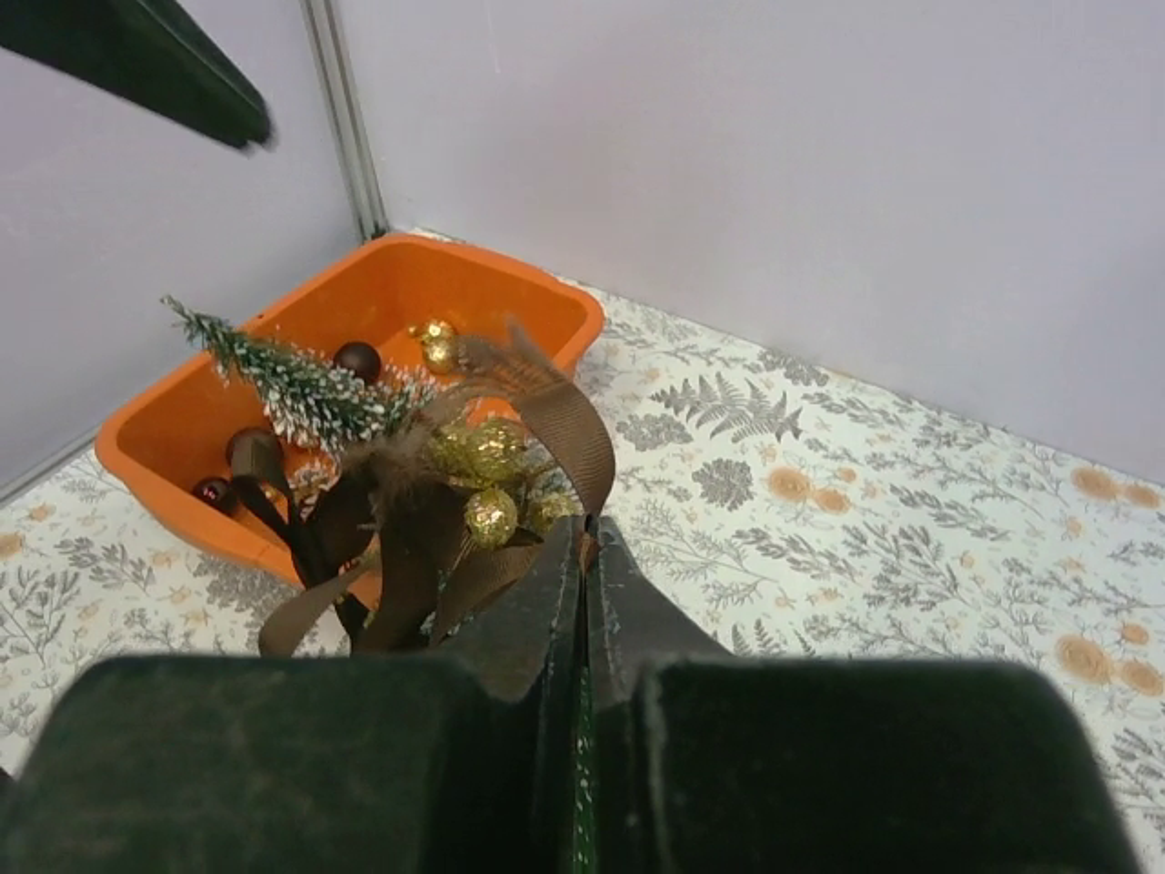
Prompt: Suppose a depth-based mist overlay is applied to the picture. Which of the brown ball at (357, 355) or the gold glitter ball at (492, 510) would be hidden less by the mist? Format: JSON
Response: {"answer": "the gold glitter ball"}

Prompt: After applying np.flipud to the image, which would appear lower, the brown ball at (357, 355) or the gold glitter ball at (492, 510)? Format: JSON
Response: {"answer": "the brown ball"}

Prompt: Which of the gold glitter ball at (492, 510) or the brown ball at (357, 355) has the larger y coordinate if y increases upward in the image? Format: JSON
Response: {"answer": "the brown ball"}

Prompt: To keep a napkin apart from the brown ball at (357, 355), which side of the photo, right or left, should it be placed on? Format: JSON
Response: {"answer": "right"}

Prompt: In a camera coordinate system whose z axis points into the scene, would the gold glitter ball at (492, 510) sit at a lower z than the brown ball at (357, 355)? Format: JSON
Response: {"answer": "yes"}

